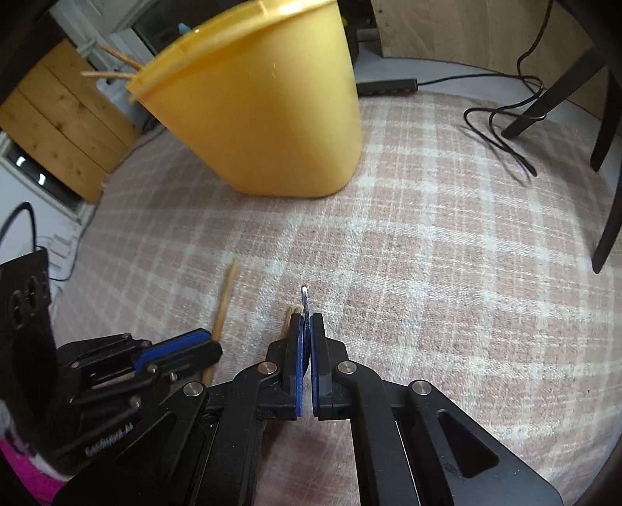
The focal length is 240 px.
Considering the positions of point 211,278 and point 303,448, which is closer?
point 303,448

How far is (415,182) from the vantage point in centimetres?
15.8

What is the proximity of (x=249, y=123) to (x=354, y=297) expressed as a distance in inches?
4.62

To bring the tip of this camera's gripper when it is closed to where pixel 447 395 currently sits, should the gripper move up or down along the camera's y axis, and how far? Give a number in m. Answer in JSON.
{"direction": "down", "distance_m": 0.039}

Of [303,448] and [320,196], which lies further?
[320,196]

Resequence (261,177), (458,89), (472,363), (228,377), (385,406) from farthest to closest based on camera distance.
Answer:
(458,89) > (261,177) > (228,377) > (472,363) > (385,406)

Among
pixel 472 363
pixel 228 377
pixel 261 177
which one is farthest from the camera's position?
pixel 261 177

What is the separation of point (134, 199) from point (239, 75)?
33.3 centimetres

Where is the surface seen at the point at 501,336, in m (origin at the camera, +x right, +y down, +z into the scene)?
(0.114, 0.046, 0.100)

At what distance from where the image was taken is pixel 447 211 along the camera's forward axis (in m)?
0.142

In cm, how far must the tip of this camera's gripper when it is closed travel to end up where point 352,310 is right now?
2.8

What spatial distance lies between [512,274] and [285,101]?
166 millimetres

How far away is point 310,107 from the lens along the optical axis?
10.4 cm

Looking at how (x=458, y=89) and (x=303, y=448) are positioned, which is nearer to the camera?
(x=303, y=448)

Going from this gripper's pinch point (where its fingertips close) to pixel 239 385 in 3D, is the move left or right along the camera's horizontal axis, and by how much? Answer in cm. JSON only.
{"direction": "left", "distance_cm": 2.3}

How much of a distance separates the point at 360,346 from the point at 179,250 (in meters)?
0.184

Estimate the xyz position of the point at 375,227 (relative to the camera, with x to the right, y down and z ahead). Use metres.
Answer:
(0.045, -0.021, 0.154)

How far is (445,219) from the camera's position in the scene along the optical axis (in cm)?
14.0

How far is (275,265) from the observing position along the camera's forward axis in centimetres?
16.8

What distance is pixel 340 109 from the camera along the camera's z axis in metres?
0.119

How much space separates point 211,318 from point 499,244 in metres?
0.213

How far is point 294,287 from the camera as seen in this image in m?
0.157

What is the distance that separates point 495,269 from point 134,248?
1.184 ft

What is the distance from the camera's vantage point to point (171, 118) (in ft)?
0.373

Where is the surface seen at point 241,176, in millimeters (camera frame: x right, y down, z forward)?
(-51, -64, 174)

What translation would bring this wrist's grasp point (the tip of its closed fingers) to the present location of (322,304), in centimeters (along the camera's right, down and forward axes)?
(0.8, -0.8, 1.7)

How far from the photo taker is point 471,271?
0.401ft
